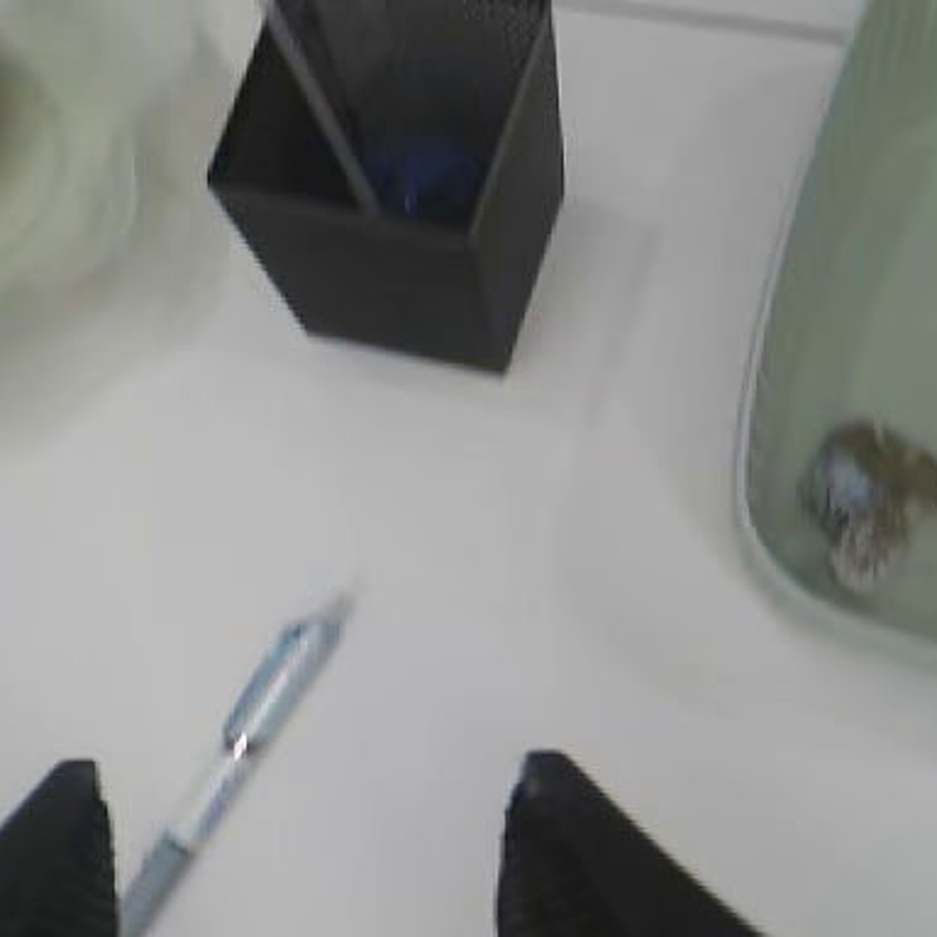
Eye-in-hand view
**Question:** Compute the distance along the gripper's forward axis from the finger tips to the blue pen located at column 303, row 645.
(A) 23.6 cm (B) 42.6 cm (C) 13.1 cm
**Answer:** A

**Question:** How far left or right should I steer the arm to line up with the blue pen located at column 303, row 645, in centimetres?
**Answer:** Right: 0.5 cm

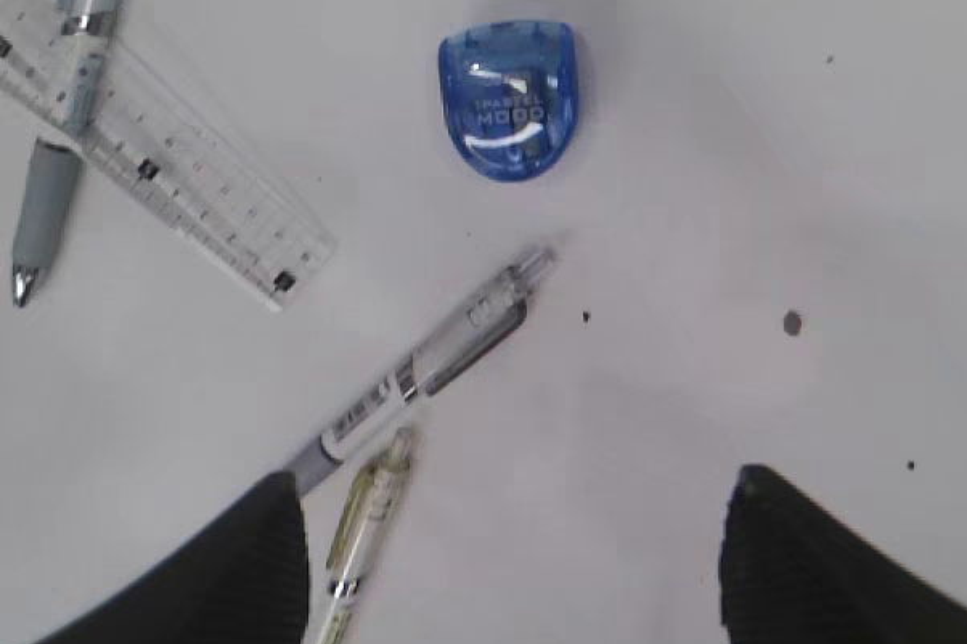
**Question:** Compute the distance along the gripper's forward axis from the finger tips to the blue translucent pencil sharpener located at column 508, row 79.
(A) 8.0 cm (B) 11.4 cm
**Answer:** B

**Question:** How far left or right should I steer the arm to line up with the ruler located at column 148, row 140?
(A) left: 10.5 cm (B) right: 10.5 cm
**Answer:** A

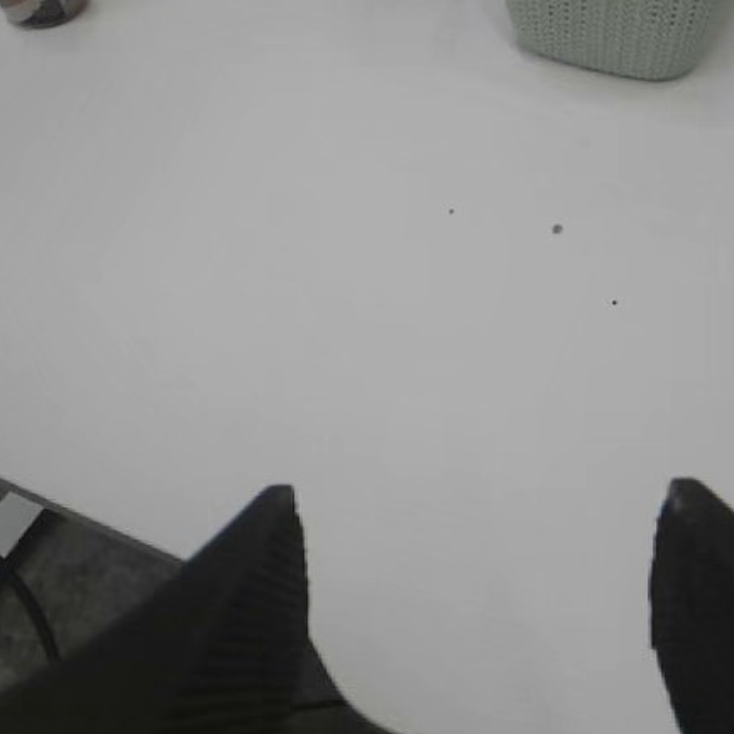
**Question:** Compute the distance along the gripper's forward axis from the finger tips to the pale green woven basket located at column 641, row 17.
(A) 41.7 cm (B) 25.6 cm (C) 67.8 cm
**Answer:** A

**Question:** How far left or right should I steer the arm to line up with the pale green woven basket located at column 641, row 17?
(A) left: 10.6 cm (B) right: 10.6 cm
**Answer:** B

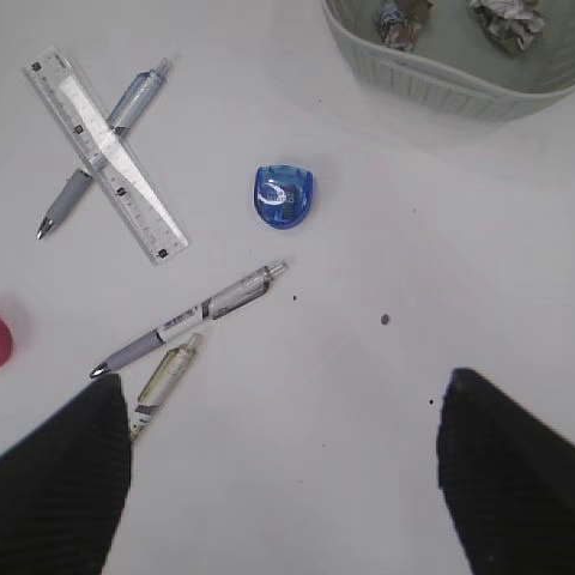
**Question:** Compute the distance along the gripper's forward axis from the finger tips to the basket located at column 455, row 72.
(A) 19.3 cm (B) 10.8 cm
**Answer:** A

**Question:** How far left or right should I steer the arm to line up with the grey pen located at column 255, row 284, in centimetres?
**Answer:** Left: 1.2 cm

